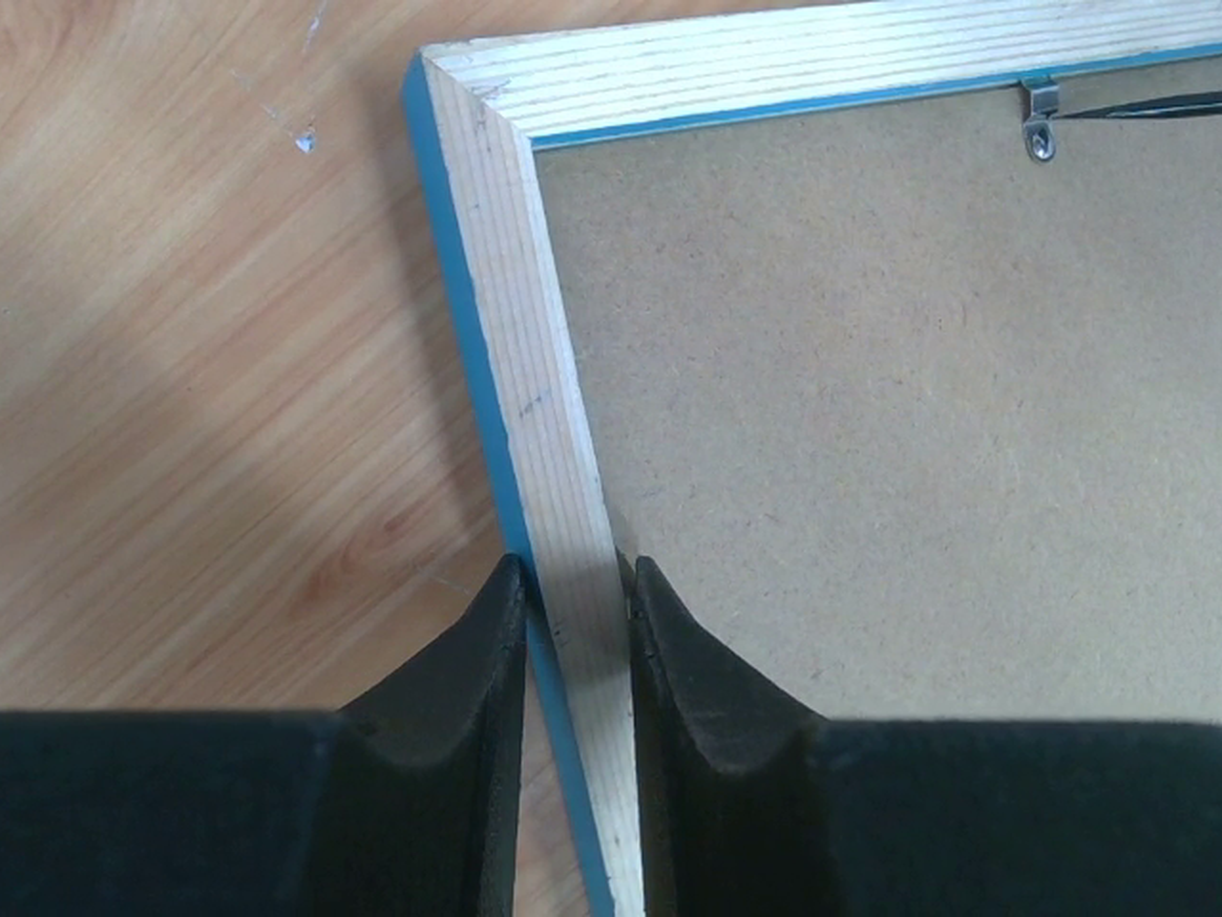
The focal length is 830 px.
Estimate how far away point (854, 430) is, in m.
0.166
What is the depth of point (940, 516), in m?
0.175
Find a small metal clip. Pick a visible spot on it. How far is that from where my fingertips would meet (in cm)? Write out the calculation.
Where the fingertips would meet: pixel (585, 569), depth ≈ 14.9 cm
Small metal clip: pixel (1037, 86), depth ≈ 16.9 cm
Forward = object depth - fingertip depth = 16.9 - 14.9 = 2.0 cm
Right of the fingertips ≈ 9.4 cm
Down from the fingertips ≈ -9.7 cm
Straight-line distance = √(forward² + right² + down²) = √(2.0² + 9.4² + (-9.7)²) = 13.7 cm
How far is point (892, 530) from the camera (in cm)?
17.2
